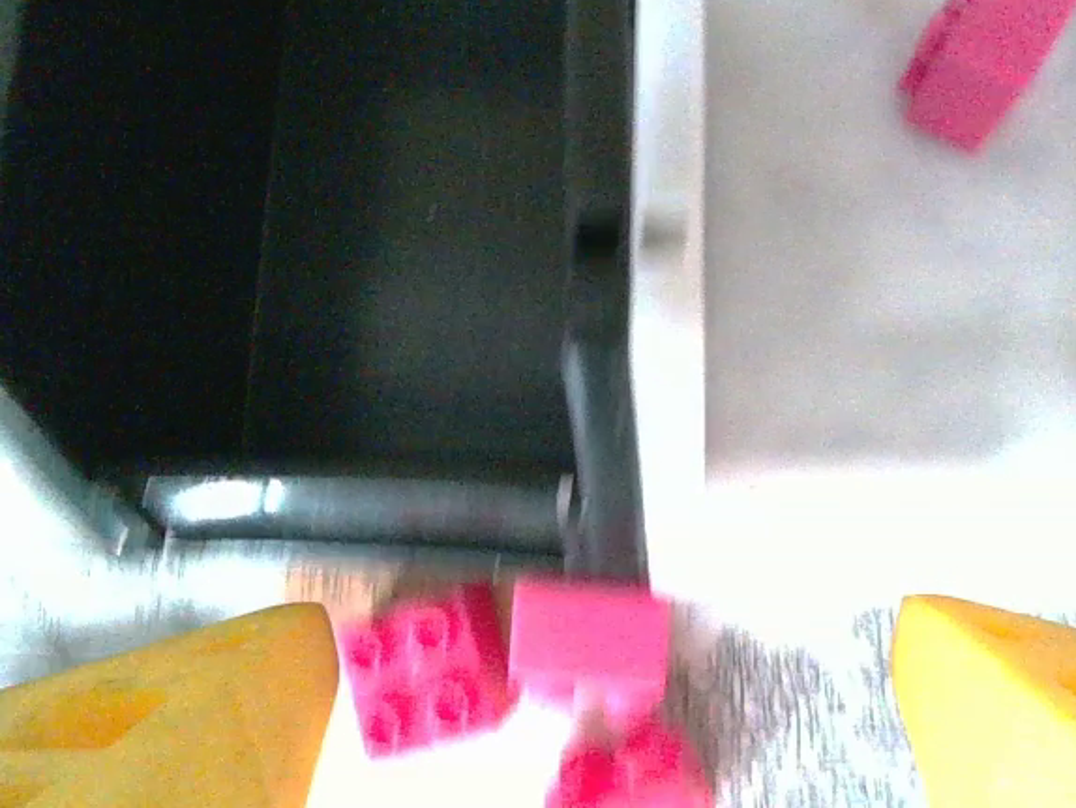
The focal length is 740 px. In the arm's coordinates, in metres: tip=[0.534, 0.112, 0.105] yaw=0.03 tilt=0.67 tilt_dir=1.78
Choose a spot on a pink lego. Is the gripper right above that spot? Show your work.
Pink lego: pixel (985, 47)
Spot straight below the gripper: (651, 593)
Offset right in the picture ≈ 0.075 m
Offset up in the picture ≈ 0.110 m
Picture right, in the arm's axes = (cos(yaw), sin(yaw)) = (cos(0.03), sin(0.03)) = (1.000, 0.030)
Picture up, in the arm's axes = (-sin(yaw), cos(yaw)) = (-0.030, 1.000)
Move = offset right · picture right + offset up · picture up = 0.075 · (1.000, 0.030) + 0.110 · (-0.030, 1.000) = (0.072, 0.112) m
Target = tip + move = (0.534, 0.112) + (0.072, 0.112) = (0.606, 0.224) m
Length of the move = √(0.072² + 0.112²) = 0.133 m
Lined up (within 0.02 m)? 0.133 ≥ 0.02, so no
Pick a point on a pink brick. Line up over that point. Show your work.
Pink brick: pixel (589, 640)
Spot straight below the gripper: (651, 593)
Offset right in the picture ≈ -0.013 m
Offset up in the picture ≈ -0.010 m
Picture right, in the arm's axes = (cos(yaw), sin(yaw)) = (cos(0.03), sin(0.03)) = (1.000, 0.030)
Picture up, in the arm's axes = (-sin(yaw), cos(yaw)) = (-0.030, 1.000)
Move = offset right · picture right + offset up · picture up = -0.013 · (1.000, 0.030) + (-0.010) · (-0.030, 1.000) = (-0.013, -0.010) m
Target = tip + move = (0.534, 0.112) + (-0.013, -0.010) = (0.521, 0.102) m
Length of the move = √((-0.013)² + (-0.010)²) = 0.016 m
Lined up before moving (within 0.02 m)? 0.016 < 0.02, so yes
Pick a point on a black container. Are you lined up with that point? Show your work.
Black container: pixel (313, 216)
Spot straight below the gripper: (651, 593)
Offset right in the picture ≈ -0.092 m
Offset up in the picture ≈ 0.098 m
Picture right, in the arm's axes = (cos(yaw), sin(yaw)) = (cos(0.03), sin(0.03)) = (1.000, 0.030)
Picture up, in the arm's axes = (-sin(yaw), cos(yaw)) = (-0.030, 1.000)
Move = offset right · picture right + offset up · picture up = -0.092 · (1.000, 0.030) + 0.098 · (-0.030, 1.000) = (-0.095, 0.095) m
Target = tip + move = (0.534, 0.112) + (-0.095, 0.095) = (0.439, 0.207) m
Length of the move = √((-0.095)² + 0.095²) = 0.134 m
Lined up (within 0.02 m)? 0.134 ≥ 0.02, so no
